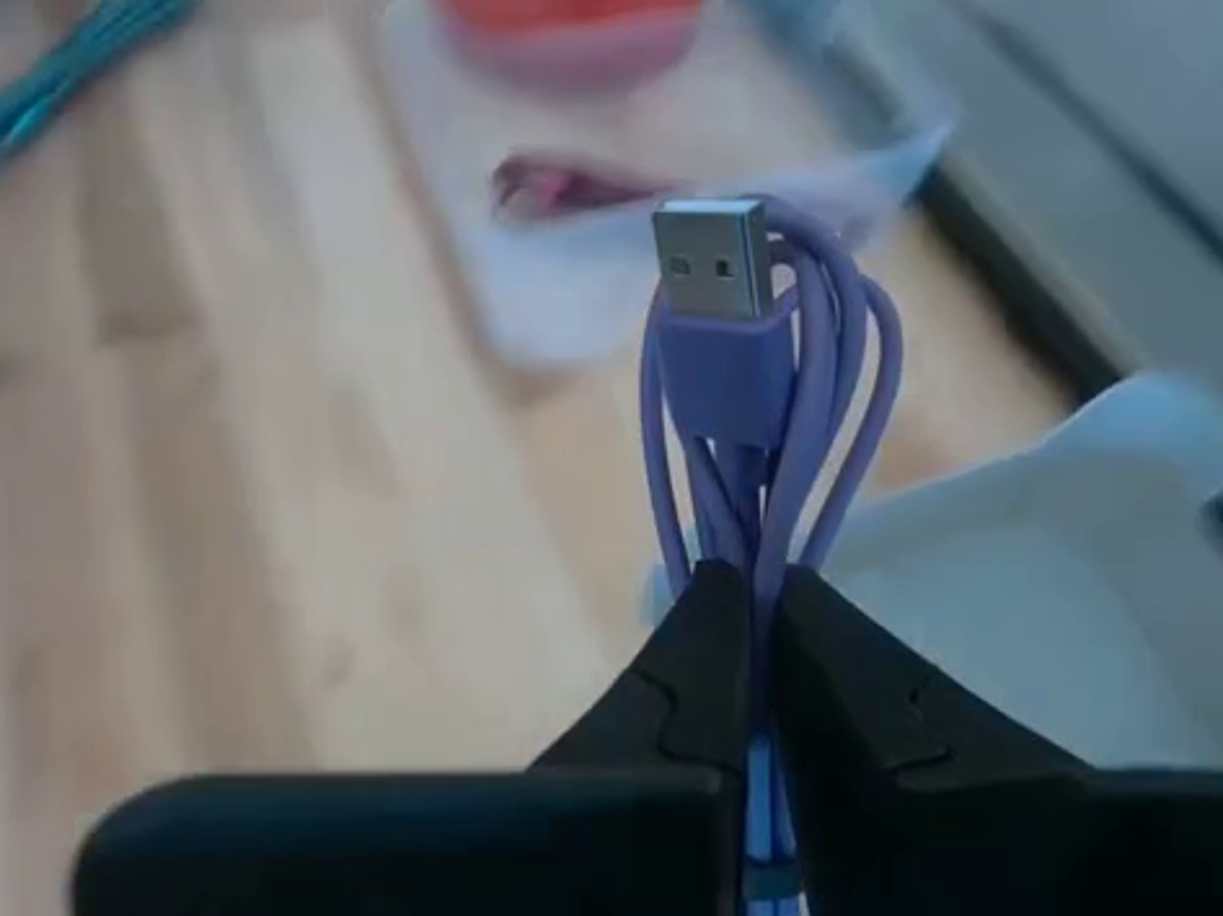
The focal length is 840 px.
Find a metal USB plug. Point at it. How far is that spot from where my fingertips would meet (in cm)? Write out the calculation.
Where the fingertips would meet: pixel (757, 596), depth ~ 10.9 cm
Metal USB plug: pixel (707, 229), depth ~ 9.4 cm
Ahead = object depth - fingertip depth = 9.4 - 10.9 = -1.5 cm
Right of the fingertips ~ -0.7 cm
Down from the fingertips ~ -4.4 cm
Straight-line distance = sqrt(ahead**2 + right**2 + down**2) = sqrt((-1.5)**2 + (-0.7)**2 + (-4.4)**2) = 4.7 cm
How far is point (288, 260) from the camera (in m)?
0.357
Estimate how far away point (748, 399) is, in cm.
10.0
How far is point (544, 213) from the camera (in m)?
0.376
